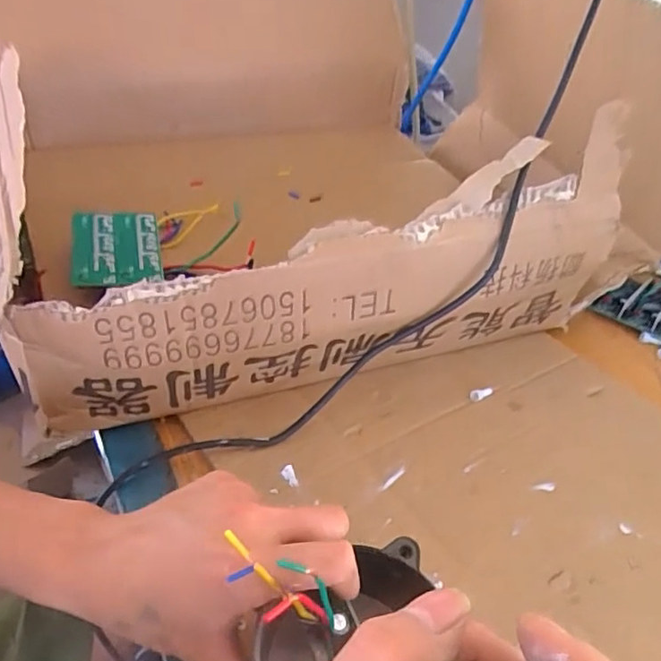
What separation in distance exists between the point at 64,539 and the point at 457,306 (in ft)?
1.034

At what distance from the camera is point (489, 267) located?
0.459m

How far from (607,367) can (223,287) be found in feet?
1.182

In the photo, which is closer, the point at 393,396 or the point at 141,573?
the point at 141,573

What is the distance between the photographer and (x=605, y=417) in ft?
1.626

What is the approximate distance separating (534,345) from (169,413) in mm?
324

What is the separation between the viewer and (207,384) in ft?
1.419

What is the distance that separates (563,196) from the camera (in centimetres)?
47.3

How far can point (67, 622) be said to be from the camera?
1.657ft

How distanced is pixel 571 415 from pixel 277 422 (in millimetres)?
240

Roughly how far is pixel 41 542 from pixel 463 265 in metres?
0.328

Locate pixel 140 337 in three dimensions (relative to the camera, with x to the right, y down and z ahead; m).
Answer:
(-0.120, 0.008, 0.381)

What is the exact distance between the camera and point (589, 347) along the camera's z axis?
1.870 ft

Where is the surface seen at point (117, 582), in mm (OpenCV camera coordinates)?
(-98, 116, 258)

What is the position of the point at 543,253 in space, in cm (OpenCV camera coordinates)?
(16.1, -5.3, 48.4)

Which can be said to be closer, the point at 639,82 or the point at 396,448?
the point at 396,448

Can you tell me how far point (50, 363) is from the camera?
15.13 inches

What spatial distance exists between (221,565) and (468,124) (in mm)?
681

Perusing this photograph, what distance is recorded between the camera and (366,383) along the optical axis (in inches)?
19.47

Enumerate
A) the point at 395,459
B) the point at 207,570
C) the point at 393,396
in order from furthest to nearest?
the point at 393,396 → the point at 395,459 → the point at 207,570

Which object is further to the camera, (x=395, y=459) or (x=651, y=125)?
(x=651, y=125)

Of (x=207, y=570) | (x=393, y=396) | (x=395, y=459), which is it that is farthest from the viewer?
(x=393, y=396)

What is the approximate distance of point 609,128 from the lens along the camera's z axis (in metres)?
0.468
